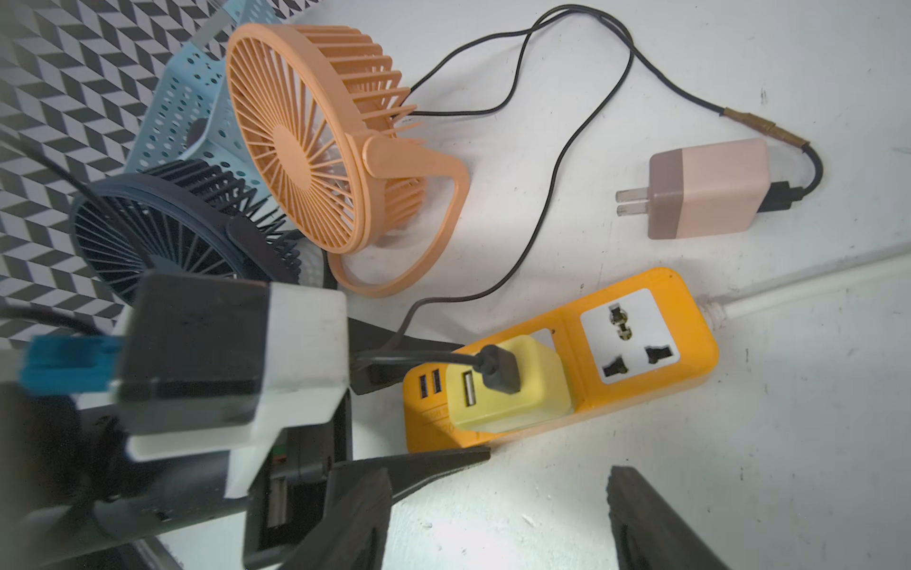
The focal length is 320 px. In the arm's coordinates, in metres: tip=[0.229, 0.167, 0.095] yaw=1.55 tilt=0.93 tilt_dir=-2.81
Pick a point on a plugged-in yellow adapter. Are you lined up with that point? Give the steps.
Plugged-in yellow adapter: pixel (518, 400)
Going straight down, the gripper lands at: (551, 461)
Error right in the picture ≈ 0.005 m (measured in the arm's xy plane; from this camera angle, the point appears left of the landing spot)
Error up in the picture ≈ 0.023 m
Picture right, in the arm's axes = (cos(yaw), sin(yaw)) = (cos(1.55), sin(1.55)) = (0.021, 1.000)
Picture up, in the arm's axes = (-sin(yaw), cos(yaw)) = (-1.000, 0.021)
Move = error right × picture right + error up × picture up = 0.005 × (0.021, 1.000) + 0.023 × (-1.000, 0.021) = (-0.023, 0.005) m
Target = tip + move = (0.229, 0.167) + (-0.023, 0.005) = (0.206, 0.172) m
Length of the move = √((-0.023)² + 0.005²) = 0.024 m
Lined up (within 0.02 m)? 0.024 ≥ 0.02, so no
